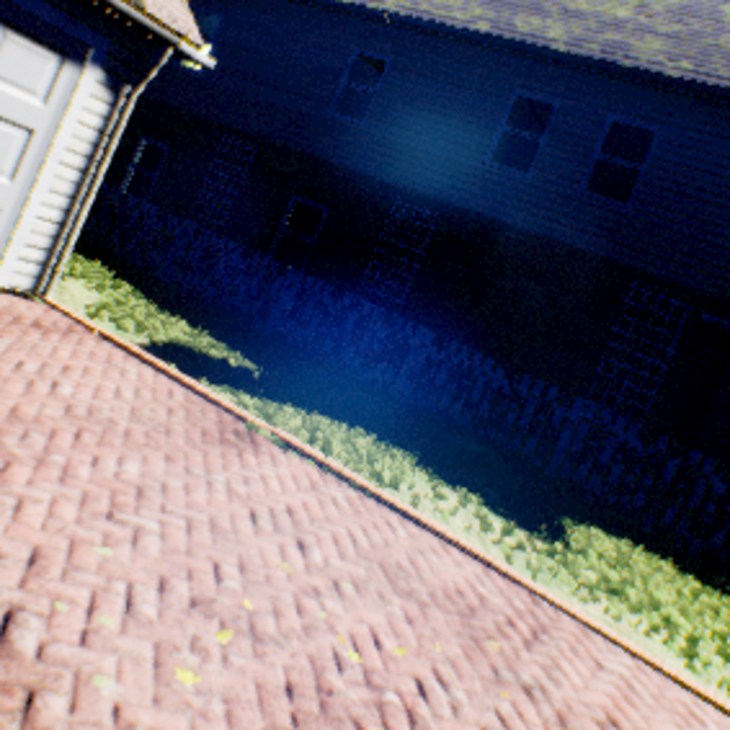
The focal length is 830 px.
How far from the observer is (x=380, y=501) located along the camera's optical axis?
7.85 metres

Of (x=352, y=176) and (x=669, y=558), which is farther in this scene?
(x=352, y=176)

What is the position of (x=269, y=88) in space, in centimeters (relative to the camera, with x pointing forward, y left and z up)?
(1844, 218, 646)

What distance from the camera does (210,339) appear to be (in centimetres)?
1117

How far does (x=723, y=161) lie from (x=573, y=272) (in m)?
3.20

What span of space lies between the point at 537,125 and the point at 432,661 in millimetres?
12742

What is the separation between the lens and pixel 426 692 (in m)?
4.77

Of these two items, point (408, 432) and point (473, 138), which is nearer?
point (408, 432)

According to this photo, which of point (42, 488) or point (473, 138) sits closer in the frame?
point (42, 488)

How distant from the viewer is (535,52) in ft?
49.3

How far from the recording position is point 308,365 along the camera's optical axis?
12513 mm

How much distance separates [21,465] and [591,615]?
15.9 ft

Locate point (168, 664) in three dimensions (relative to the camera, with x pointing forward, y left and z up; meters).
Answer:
(3.99, 0.87, -1.30)

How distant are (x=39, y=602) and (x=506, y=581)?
4.24m

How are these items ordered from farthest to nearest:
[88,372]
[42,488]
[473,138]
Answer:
[473,138], [88,372], [42,488]

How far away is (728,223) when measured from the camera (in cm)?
1360

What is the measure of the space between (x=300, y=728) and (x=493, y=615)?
2.69m

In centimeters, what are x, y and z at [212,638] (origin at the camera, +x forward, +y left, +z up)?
(436, 74, -131)

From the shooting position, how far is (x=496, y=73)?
1579cm

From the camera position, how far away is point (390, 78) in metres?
16.9

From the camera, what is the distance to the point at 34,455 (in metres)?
5.56

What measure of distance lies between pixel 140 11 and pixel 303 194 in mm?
8982

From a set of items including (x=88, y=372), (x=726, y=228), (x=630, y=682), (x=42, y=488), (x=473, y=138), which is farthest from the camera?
(x=473, y=138)
